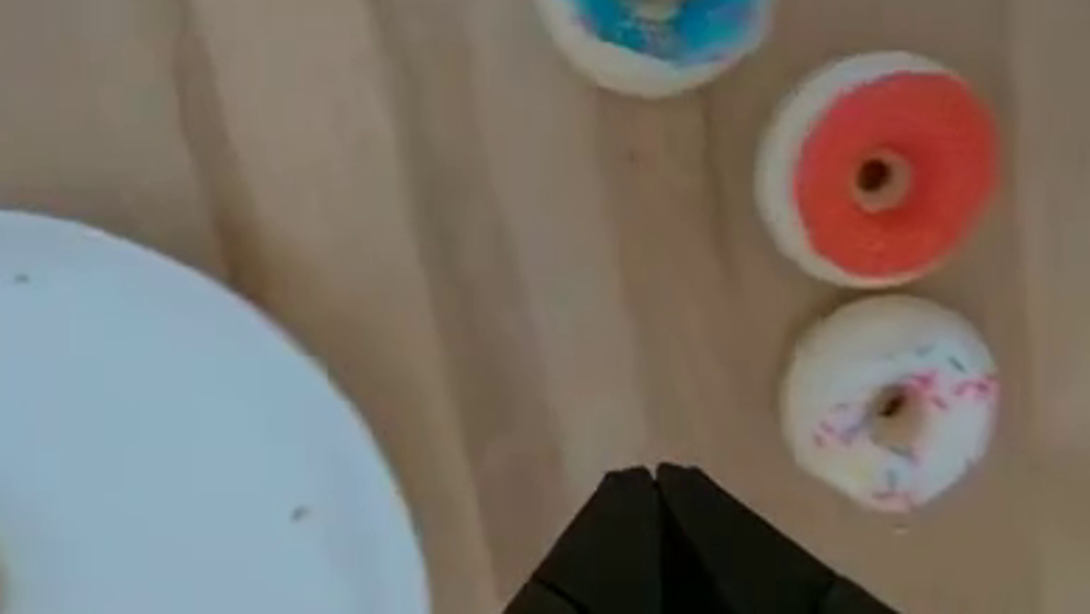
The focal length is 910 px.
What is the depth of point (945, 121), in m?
0.186
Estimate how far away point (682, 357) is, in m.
0.221
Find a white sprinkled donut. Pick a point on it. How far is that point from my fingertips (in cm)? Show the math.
Where the fingertips would meet: at (643, 490), depth ≈ 11.0 cm
White sprinkled donut: at (892, 388), depth ≈ 20.8 cm
Ahead = object depth - fingertip depth = 20.8 - 11.0 = 9.8 cm
Right of the fingertips ≈ 6.6 cm
Down from the fingertips ≈ -0.6 cm
Distance = √(ahead² + right² + down²) = √(9.8² + 6.6² + (-0.6)²) = 11.8 cm
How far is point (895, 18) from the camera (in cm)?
19.9
